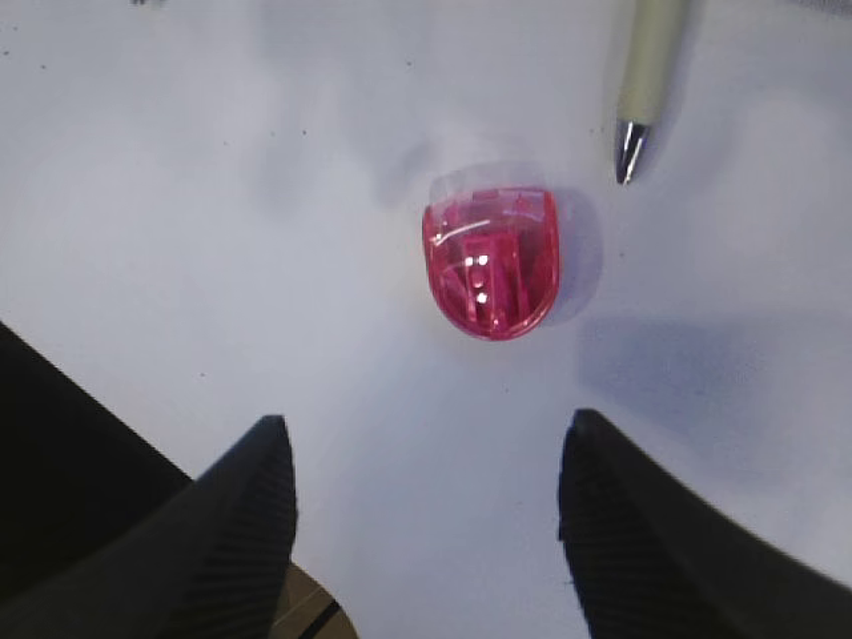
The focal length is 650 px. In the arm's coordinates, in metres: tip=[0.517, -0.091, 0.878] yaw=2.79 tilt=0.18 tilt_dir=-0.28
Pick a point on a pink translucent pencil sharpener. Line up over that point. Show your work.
Pink translucent pencil sharpener: at (489, 238)
Where the gripper would land: (459, 287)
Error right in the picture ≈ 0.007 m
Error up in the picture ≈ 0.013 m
Picture right, in the arm's axes = (cos(yaw), sin(yaw)) = (cos(2.79), sin(2.79)) = (-0.939, 0.344)
Picture up, in the arm's axes = (-sin(yaw), cos(yaw)) = (-0.344, -0.939)
Move = error right × picture right + error up × picture up = 0.007 × (-0.939, 0.344) + 0.013 × (-0.344, -0.939) = (-0.011, -0.010) m
New position = tip + move = (0.517, -0.091) + (-0.011, -0.010) = (0.506, -0.101) m
Distance to move = √((-0.011)² + (-0.010)²) = 0.015 m
Lined up before moving (within 0.02 m)? 0.015 < 0.02, so yes
